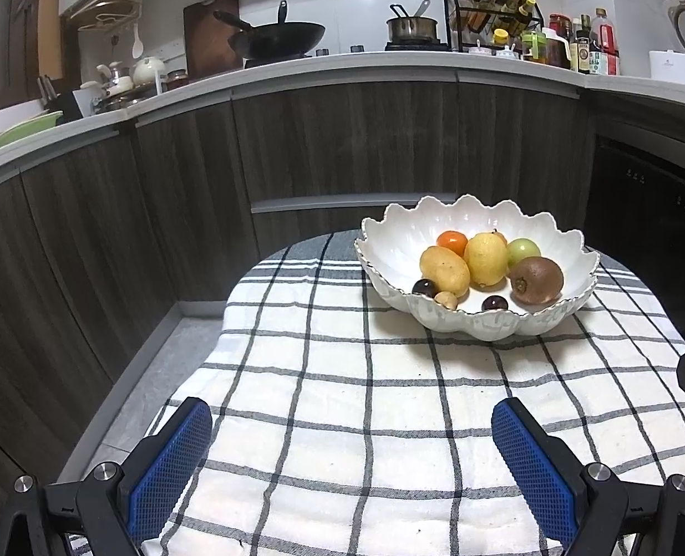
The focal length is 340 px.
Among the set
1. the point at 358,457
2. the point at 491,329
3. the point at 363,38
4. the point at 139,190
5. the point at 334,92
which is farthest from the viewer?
the point at 363,38

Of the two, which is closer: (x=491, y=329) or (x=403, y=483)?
(x=403, y=483)

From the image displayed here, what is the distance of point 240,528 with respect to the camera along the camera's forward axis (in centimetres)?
16.8

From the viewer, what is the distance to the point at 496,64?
2.156 feet

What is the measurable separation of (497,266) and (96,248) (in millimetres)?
956

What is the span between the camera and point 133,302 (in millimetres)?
932

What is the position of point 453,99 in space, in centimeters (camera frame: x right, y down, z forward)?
(27.3, -45.3, 74.2)

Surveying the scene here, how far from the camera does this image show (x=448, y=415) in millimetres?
241

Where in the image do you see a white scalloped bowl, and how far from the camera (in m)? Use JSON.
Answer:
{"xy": [564, 258], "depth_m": 0.358}

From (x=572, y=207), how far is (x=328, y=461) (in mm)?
978

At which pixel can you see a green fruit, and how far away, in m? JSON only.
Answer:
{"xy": [524, 249], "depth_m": 0.365}

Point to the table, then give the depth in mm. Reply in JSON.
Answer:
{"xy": [282, 388], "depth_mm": 279}

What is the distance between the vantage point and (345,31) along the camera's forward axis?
1112 mm

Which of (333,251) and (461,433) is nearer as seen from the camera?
(461,433)

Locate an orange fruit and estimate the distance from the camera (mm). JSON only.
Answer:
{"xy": [453, 241], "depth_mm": 416}

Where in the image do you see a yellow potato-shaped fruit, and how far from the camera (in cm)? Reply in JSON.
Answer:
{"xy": [444, 269], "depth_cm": 36.1}

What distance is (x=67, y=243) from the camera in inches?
25.93

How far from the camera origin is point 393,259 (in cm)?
42.1

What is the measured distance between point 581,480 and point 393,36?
1.168 metres

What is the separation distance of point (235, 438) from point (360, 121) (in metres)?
0.784

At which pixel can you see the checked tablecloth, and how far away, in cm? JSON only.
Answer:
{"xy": [355, 424], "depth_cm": 24.2}

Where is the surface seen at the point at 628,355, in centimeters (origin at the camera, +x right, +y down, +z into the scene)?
(29.9, 7.4, 25.7)

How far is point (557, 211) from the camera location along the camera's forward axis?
0.841 metres
